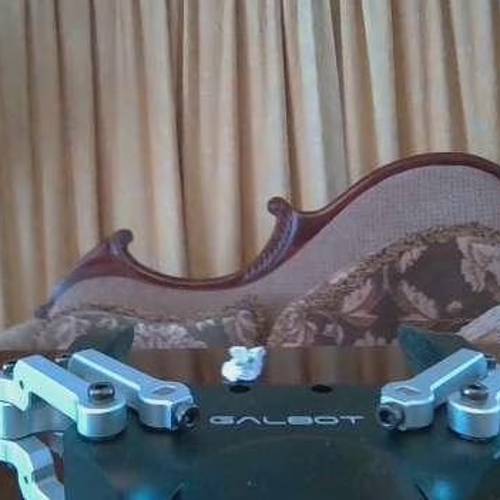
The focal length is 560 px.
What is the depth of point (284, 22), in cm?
235.8
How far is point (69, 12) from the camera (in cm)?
252.7
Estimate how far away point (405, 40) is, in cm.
230.9
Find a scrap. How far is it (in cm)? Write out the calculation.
Location: (242, 363)
Opposite edges: (224, 363), (262, 363)
Size in the image = 262 - 224 = 38 px
Actual size ≈ 3.9 cm
Depth = focal length × actual size / size in the image = 560 × 3.9 / 38 = 57.5 cm
